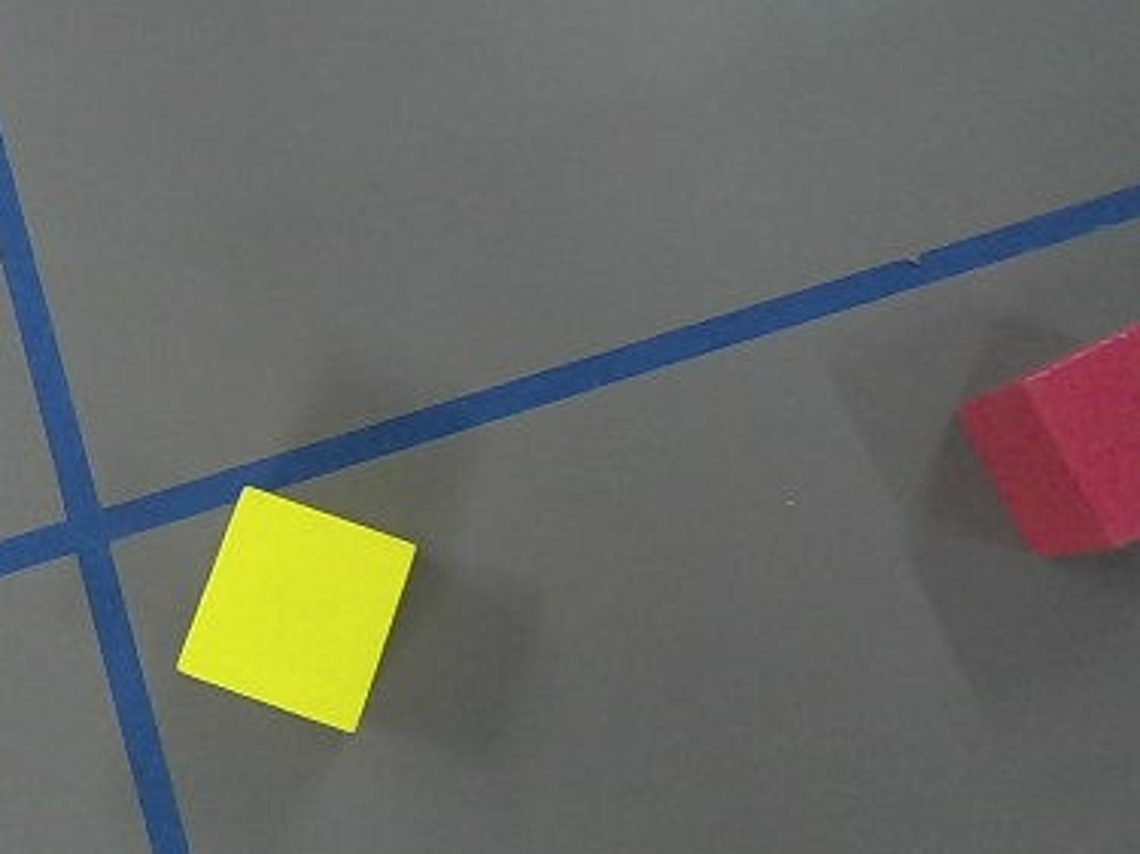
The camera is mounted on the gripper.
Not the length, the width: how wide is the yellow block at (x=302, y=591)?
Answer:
5.0 centimeters
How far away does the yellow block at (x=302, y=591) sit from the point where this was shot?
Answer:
37.9 centimeters
